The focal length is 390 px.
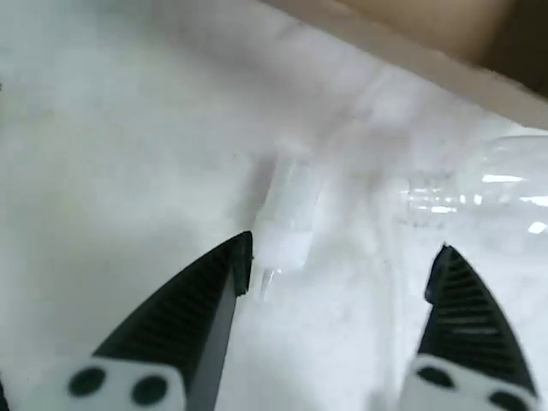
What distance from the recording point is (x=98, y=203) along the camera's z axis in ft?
0.547

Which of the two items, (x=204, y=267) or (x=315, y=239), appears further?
(x=315, y=239)

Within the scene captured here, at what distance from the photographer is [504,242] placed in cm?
16.2

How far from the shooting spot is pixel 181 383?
76 millimetres

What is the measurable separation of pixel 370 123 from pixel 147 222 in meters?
0.103

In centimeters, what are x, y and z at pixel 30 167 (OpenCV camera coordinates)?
(-10.5, -1.6, 16.3)

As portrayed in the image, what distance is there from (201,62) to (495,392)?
13.9cm

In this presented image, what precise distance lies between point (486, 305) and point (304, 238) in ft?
0.266

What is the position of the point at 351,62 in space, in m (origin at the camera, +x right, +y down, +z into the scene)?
(0.027, -0.055, 0.148)

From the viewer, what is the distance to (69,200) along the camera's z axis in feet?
0.545

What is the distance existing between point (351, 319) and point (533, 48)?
0.130 metres

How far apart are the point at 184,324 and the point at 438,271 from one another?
0.074m

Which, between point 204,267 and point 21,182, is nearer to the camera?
point 204,267

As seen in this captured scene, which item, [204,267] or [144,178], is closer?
[204,267]

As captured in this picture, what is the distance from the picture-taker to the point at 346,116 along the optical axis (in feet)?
0.511

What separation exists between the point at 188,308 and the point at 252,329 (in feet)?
0.280

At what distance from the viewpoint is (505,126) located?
0.492 feet

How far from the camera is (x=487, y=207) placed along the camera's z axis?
6.16 inches

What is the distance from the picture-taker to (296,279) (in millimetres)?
173

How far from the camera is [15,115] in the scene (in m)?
0.159

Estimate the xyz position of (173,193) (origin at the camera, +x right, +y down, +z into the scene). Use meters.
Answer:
(-0.046, -0.005, 0.165)
